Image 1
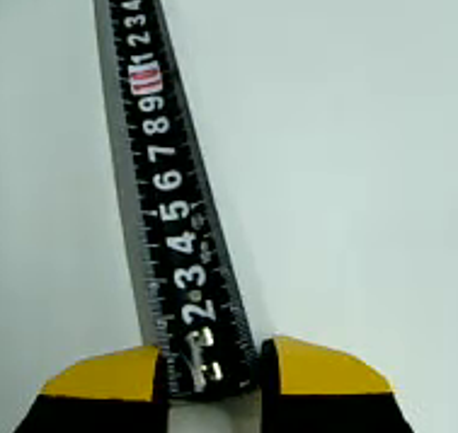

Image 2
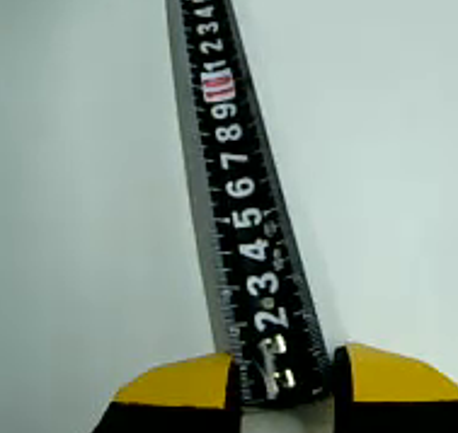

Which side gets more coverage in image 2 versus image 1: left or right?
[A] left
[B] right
A
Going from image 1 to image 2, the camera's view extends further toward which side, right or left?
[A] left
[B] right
A
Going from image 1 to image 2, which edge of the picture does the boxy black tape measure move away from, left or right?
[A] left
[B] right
A
